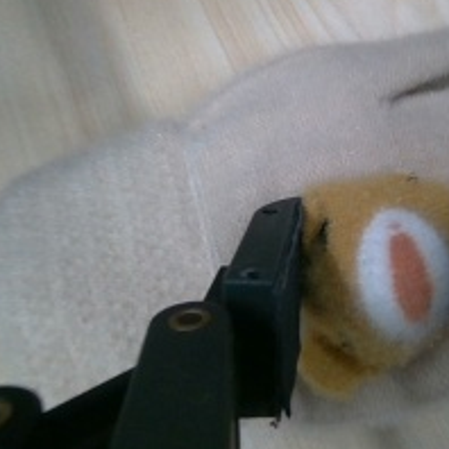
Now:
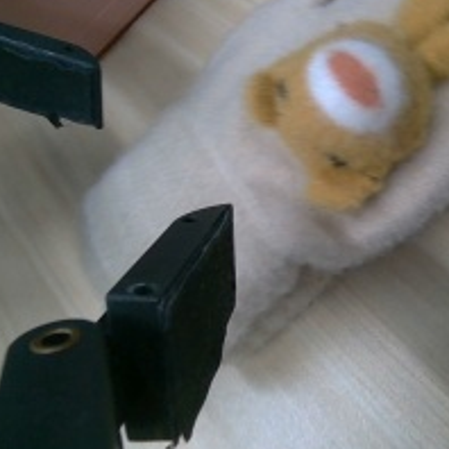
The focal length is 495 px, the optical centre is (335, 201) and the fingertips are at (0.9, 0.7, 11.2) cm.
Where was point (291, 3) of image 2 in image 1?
[357, 77]
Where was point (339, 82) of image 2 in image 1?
[393, 279]
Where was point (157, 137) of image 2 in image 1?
[135, 160]
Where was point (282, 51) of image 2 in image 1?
[331, 154]
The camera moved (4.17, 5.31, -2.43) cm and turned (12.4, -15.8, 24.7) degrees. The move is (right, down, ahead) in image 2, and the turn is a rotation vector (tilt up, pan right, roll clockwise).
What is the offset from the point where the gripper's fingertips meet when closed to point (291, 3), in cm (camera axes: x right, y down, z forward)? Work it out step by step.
Match in image 1: (357, 77)
Lens distortion: small
With the camera's turn undone = (357, 77) rotated by (-12.4, 15.8, -24.7) degrees = (460, 154)
Shift in x = 460 - 291 = 169 px
Pixels from centre = 460 - 335 = 125 px
Depth = (focal length × move right - pixels from centre × move ahead) / shift = (495 × 4.17 - 125 × (-2.43)) / 169 = (2064.15 - (-303.75)) / 169 = 2367.9 / 169 = 14.0 cm
Right of the camera = (x - centre x) × depth / focal length = (291 - 335) × 14.0 / 495 = -1.2 cm
Down from the camera = (y - centre y) × depth / focal length = (3 - 201) × 14.0 / 495 = -5.6 cm
From the fingertips = (right, down, depth) - fingertips = (-1.2, -5.6, 14.0) - (0.9, 0.7, 11.2) = (-2.1, -6.3, 2.8) cm
Is that point where the fingertips would close? no
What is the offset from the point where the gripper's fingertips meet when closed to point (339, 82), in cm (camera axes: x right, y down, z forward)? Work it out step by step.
Match in image 1: (393, 279)
Lens distortion: small
With the camera's turn undone = (393, 279) rotated by (-12.4, 15.8, -24.7) degrees = (601, 335)
Shift in x = 601 - 339 = 262 px
Pixels from centre = 601 - 335 = 266 px
Depth = (focal length × move right - pixels from centre × move ahead) / shift = (495 × 4.17 - 266 × (-2.43)) / 262 = (2064.15 - (-646.38)) / 262 = 2710.53 / 262 = 10.3 cm
Right of the camera = (x - centre x) × depth / focal length = (339 - 335) × 10.3 / 495 = 0.1 cm
Down from the camera = (y - centre y) × depth / focal length = (82 - 201) × 10.3 / 495 = -2.5 cm
From the fingertips = (right, down, depth) - fingertips = (0.1, -2.5, 10.3) - (0.9, 0.7, 11.2) = (-0.8, -3.2, -0.9) cm
Is that point where the fingertips would close? no
